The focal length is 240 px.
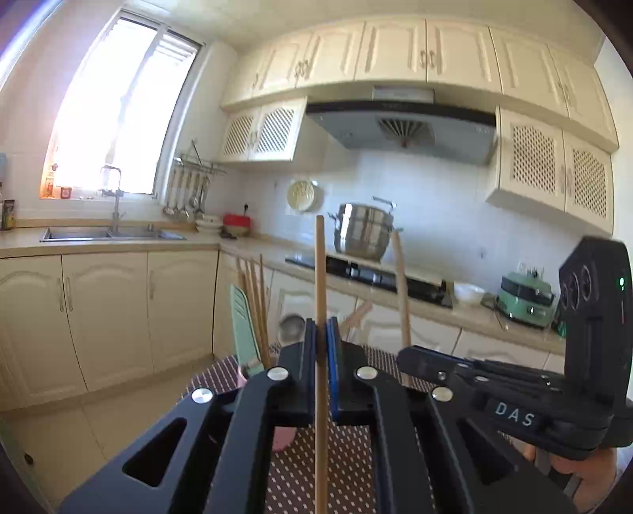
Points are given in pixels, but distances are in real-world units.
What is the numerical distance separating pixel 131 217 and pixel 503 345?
2.002 m

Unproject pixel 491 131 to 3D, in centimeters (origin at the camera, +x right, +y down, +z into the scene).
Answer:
(71.5, -54.3, 69.2)

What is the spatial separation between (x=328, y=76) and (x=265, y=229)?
1157mm

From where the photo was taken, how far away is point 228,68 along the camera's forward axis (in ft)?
4.674

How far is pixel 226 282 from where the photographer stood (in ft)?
3.829

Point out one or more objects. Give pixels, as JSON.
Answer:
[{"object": "sink", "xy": [110, 233]}, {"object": "wooden chopstick", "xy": [320, 277]}]

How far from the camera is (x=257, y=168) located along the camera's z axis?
66.13 inches

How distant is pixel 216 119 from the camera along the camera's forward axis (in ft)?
4.977

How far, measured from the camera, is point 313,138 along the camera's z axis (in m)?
1.416

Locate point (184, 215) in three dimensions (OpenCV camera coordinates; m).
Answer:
(-0.894, -0.329, 1.452)

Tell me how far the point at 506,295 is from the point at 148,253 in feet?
5.257

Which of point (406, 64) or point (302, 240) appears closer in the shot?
point (406, 64)

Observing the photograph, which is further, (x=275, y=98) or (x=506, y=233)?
(x=275, y=98)

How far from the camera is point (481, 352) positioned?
68.6cm

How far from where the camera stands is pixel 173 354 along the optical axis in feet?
3.574

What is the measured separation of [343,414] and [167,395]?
4.464 ft

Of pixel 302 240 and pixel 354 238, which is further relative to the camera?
pixel 302 240

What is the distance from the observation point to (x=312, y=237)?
160.3 centimetres
